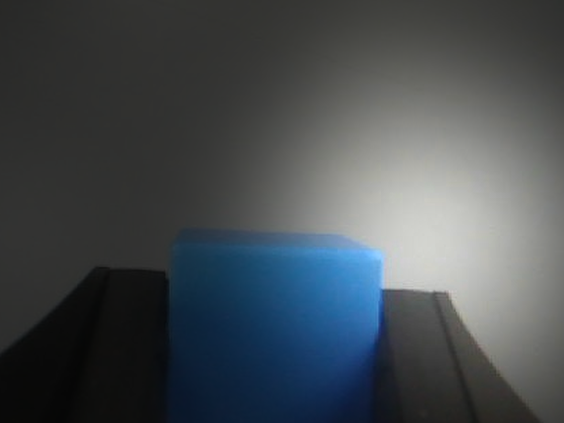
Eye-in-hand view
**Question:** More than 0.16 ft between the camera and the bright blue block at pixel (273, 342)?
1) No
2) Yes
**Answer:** 2)

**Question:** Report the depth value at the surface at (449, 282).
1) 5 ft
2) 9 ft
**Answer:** 1)

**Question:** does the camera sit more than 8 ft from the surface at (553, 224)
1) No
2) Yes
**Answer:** 1)

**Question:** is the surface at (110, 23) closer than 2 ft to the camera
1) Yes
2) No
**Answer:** 2)

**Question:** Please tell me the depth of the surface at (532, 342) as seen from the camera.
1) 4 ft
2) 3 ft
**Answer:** 1)

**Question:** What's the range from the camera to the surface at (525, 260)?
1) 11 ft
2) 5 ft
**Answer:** 2)

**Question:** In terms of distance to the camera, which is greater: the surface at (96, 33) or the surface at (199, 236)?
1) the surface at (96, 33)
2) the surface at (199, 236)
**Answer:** 1)

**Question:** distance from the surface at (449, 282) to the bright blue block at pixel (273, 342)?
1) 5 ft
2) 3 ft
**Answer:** 1)

